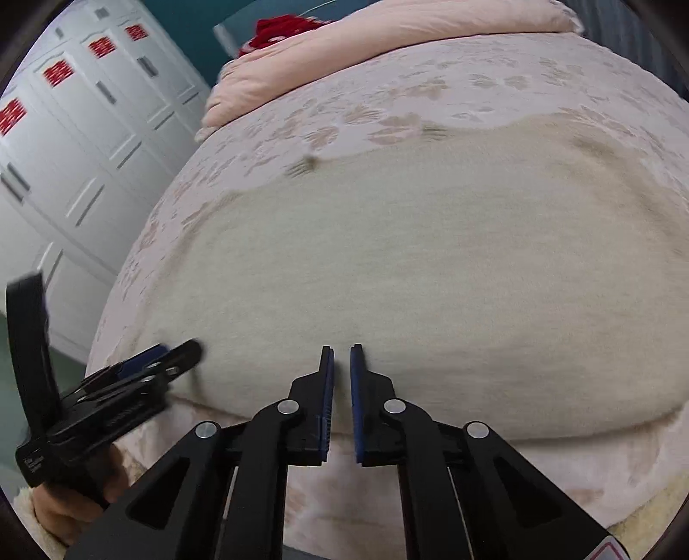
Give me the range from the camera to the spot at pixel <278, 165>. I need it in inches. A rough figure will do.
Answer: 15 in.
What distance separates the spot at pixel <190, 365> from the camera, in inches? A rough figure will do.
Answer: 6 in.
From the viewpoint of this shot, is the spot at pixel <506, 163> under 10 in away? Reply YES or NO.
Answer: YES.
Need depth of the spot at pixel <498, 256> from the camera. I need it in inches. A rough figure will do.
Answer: 5 in.
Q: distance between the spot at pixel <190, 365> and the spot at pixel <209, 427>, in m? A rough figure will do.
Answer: 0.12 m.
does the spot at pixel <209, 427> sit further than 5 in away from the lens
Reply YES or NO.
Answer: NO.
